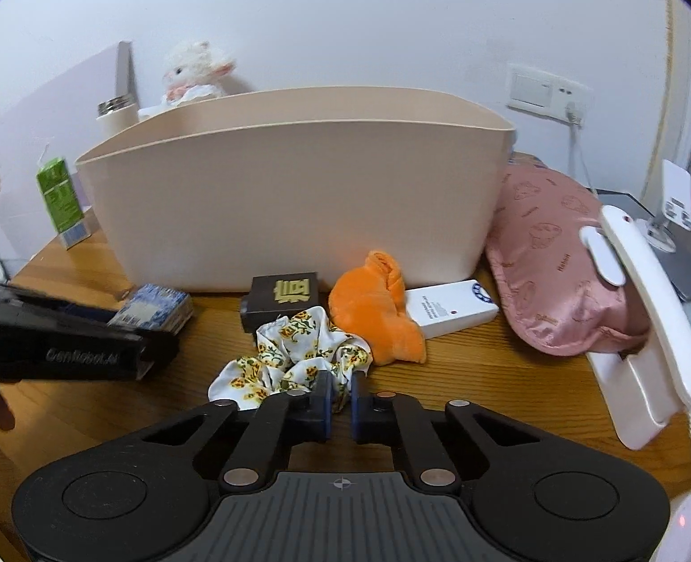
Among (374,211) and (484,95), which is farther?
(484,95)

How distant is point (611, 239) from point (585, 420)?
10.7 centimetres

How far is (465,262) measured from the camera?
0.663ft

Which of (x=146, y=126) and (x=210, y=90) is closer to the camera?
(x=146, y=126)

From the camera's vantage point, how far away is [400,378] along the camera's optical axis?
17.1cm

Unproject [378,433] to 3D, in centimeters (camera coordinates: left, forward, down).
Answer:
(-1.0, 9.0, 4.4)

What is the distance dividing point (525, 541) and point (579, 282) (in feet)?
0.535

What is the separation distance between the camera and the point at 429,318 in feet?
0.609

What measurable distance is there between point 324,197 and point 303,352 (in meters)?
0.078

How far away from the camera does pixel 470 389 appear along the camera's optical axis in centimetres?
16.3

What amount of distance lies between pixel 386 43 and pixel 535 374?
0.565 meters

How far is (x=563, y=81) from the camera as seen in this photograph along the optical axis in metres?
0.439

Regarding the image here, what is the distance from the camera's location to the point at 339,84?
536 mm

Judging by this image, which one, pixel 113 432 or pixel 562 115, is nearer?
pixel 113 432

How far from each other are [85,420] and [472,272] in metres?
0.270

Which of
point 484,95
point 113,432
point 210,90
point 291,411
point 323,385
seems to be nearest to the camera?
point 291,411

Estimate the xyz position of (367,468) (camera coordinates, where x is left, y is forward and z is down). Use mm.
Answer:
(-10, 132, 83)

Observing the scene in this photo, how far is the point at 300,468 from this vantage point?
0.132m

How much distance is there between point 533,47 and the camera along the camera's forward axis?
0.418m

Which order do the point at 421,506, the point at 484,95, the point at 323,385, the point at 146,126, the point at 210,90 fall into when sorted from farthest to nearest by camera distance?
the point at 484,95, the point at 210,90, the point at 146,126, the point at 323,385, the point at 421,506

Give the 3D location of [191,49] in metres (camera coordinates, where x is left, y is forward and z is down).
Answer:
(0.265, 0.432, -0.409)

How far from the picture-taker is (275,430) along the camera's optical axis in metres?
0.072

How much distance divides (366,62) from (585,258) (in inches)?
20.44
